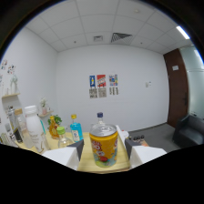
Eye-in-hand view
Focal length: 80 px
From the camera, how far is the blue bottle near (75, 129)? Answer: Approximately 23.6 cm.
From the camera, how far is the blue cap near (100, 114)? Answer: Approximately 24.3 cm.
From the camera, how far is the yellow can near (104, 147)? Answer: Approximately 12.2 cm.
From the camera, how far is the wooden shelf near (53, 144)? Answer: Approximately 21.9 cm.
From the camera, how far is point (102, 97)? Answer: Approximately 194.4 cm.
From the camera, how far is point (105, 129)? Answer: Approximately 13.5 cm.
